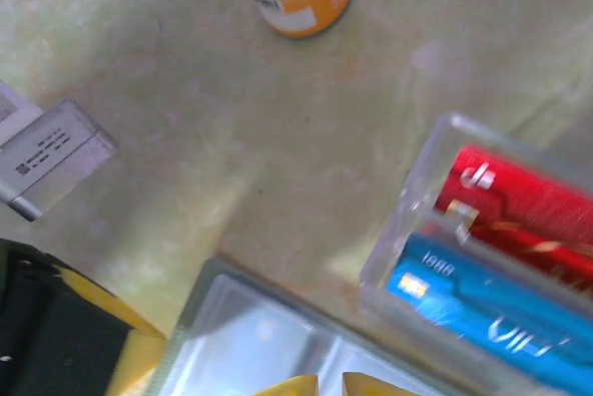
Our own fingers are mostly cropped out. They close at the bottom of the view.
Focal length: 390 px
[INFO] the red card seen at (546, 210) left-right relation to gripper: right
[INFO] the holder seen at (255, 350) side relative to gripper (left/right): left
[INFO] Wrist image vertical direction from the gripper's centerline for the red card seen at (546, 210): up
[INFO] TCP lateral offset to the blue card seen at (501, 318) (inches): right 2.6
